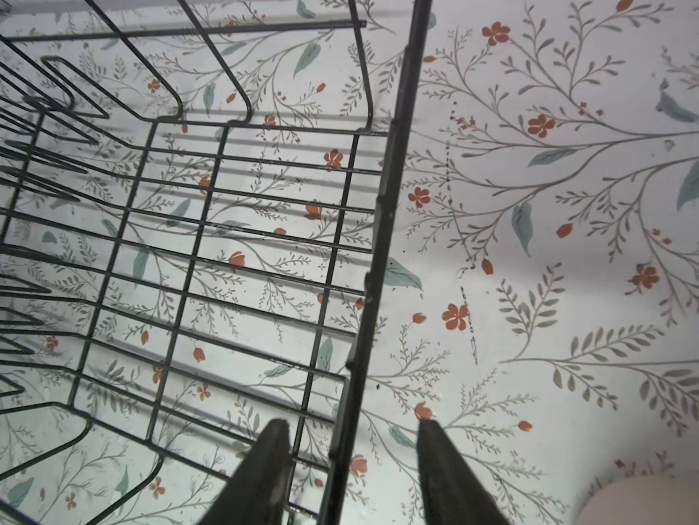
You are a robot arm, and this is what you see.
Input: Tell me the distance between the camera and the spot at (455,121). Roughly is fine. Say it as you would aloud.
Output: two hundred twenty-two millimetres
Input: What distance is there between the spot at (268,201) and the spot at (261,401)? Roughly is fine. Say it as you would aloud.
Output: one hundred forty-three millimetres
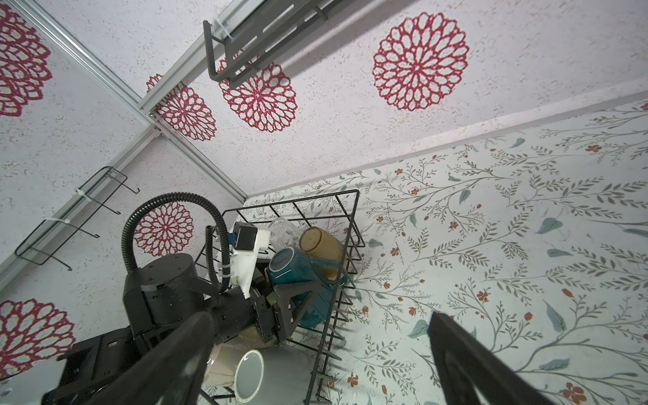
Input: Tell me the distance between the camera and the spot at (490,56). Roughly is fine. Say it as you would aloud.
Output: three hundred ninety-seven millimetres
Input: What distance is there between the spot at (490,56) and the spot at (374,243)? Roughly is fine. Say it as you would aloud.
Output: three hundred seventy-seven millimetres
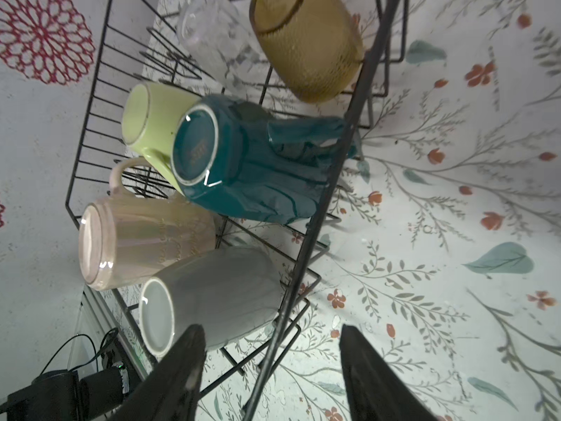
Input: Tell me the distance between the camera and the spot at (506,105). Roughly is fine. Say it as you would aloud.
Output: one hundred sixty-six millimetres
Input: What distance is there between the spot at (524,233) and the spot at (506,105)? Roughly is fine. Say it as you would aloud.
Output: eighty-three millimetres
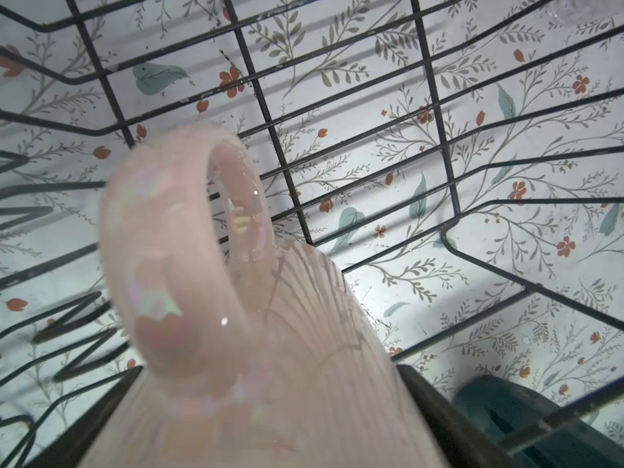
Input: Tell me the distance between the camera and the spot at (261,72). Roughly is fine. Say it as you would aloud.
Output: one hundred sixty-nine millimetres
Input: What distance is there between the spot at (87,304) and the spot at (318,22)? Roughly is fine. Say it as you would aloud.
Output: two hundred thirty-six millimetres
